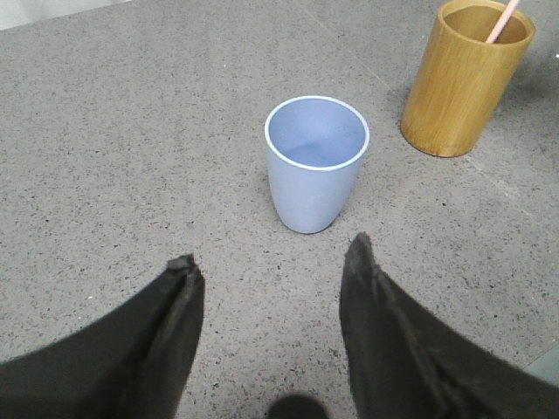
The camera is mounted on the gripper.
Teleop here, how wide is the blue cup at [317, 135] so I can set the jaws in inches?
about 3 in
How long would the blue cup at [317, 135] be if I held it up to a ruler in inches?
about 4 in
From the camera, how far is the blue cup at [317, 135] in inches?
about 14 in
